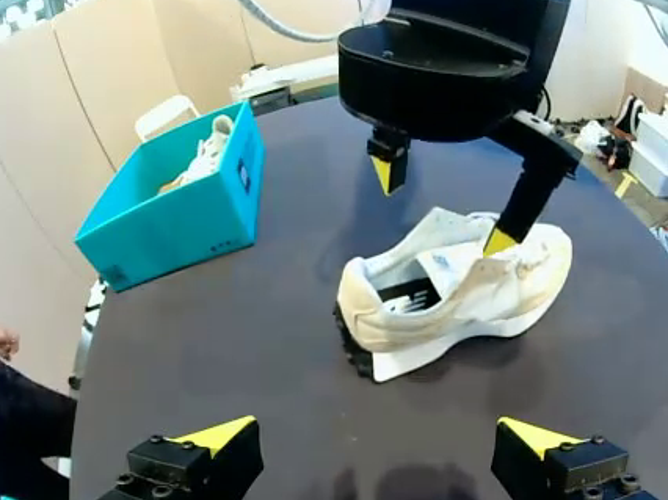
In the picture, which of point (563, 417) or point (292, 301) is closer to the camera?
point (563, 417)

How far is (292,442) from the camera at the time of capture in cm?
28.4

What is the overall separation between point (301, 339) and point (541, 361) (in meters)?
0.269

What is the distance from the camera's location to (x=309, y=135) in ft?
2.580

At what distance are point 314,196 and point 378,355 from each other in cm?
34.8

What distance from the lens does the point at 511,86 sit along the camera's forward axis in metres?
0.098

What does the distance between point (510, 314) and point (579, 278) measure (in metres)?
0.149

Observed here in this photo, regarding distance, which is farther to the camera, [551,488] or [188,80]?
[188,80]

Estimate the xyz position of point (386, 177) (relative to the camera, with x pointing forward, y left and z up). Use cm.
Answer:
(24.6, -3.9, 5.5)

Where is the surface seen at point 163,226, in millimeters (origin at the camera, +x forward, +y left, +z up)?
(458, 259, 43)

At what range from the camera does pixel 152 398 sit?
35.2 cm

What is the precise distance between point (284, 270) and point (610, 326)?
0.434 m

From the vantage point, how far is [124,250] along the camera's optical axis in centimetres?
47.0

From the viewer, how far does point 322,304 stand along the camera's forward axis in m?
0.402

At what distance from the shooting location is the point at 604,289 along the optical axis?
319 mm

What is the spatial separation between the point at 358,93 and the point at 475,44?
51mm

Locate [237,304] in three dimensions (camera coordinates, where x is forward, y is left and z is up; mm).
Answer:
(433, 132, -71)

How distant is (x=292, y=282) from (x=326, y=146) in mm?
393

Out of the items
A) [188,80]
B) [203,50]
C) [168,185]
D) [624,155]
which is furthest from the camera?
[188,80]

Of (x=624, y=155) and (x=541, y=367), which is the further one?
(x=624, y=155)

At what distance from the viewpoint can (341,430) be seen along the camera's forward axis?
284 millimetres

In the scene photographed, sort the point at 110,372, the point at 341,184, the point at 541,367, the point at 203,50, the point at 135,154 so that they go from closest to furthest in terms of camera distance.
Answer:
the point at 541,367, the point at 110,372, the point at 341,184, the point at 135,154, the point at 203,50

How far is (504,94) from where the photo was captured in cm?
9.8
